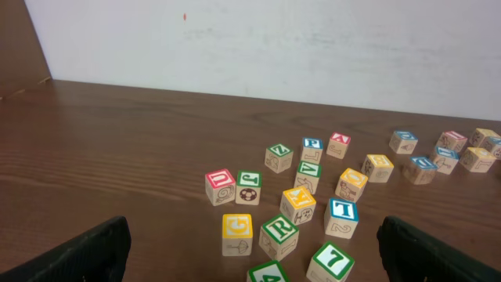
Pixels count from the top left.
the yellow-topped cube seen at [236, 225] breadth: 2.9 centimeters
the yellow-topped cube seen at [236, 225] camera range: 25.8 centimeters
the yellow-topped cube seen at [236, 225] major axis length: 4.1 centimeters
